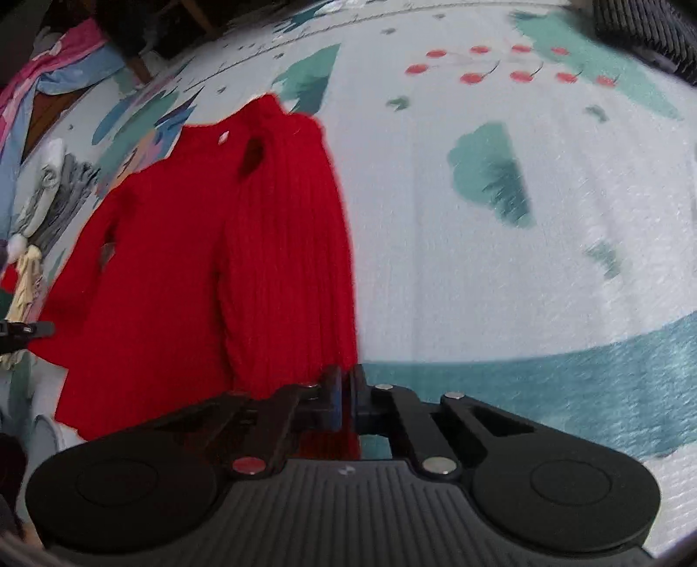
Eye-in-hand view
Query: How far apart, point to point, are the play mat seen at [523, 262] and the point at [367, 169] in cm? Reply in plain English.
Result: About 13.7 cm, straight-line.
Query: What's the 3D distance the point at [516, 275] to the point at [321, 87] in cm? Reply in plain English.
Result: That's roughly 30.9 cm.
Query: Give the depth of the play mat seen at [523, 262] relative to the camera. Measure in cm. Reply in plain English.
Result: Its depth is about 16.7 cm.
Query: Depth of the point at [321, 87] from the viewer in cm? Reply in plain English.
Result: That's 32.5 cm.
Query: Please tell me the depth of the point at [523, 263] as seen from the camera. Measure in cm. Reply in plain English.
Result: About 16.7 cm.
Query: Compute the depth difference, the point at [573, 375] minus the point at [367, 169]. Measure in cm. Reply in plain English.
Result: Looks like -10.6 cm.
